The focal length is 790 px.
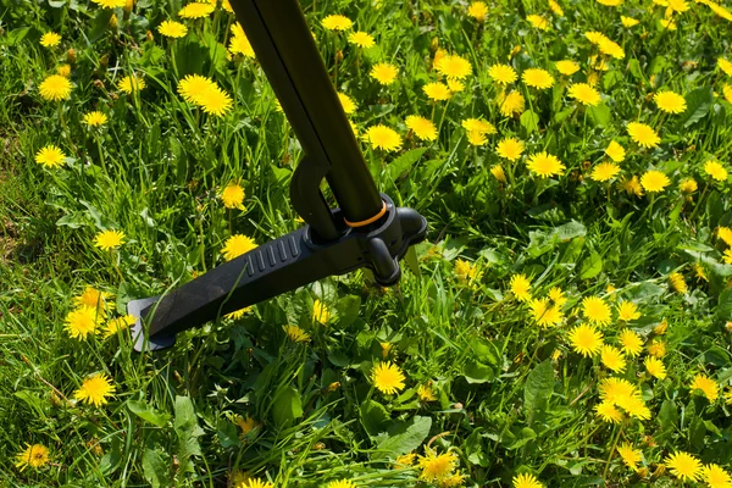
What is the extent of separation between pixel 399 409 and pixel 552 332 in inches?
18.4

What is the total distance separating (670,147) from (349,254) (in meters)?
1.47

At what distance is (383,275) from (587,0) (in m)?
1.94

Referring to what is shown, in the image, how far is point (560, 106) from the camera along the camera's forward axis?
8.55ft

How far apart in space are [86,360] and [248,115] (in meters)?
0.86

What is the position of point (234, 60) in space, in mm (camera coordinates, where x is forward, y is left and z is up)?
(2338, 386, 540)

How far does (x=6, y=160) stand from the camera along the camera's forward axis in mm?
2186

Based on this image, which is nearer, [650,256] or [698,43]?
[650,256]

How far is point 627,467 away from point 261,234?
1.10 m

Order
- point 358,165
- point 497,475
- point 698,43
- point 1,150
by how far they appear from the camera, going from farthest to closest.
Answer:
point 698,43 → point 1,150 → point 497,475 → point 358,165

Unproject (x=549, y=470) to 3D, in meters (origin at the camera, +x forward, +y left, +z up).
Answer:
(1.91, -0.44, -0.54)

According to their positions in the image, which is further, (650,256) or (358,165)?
(650,256)

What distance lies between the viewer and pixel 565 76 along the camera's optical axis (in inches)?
103

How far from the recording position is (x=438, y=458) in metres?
1.72

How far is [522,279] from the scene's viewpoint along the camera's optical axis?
208 cm

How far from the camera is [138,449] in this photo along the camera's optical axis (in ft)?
5.45

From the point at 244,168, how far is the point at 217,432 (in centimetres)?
80

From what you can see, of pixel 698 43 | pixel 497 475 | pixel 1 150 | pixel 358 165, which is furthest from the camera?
pixel 698 43

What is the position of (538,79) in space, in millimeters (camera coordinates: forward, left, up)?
(2518, -547, 520)

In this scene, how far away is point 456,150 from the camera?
2.39 metres

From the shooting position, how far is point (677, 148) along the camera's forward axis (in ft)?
8.88

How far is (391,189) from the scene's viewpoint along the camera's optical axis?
7.46 feet

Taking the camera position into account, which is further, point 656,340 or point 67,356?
point 656,340
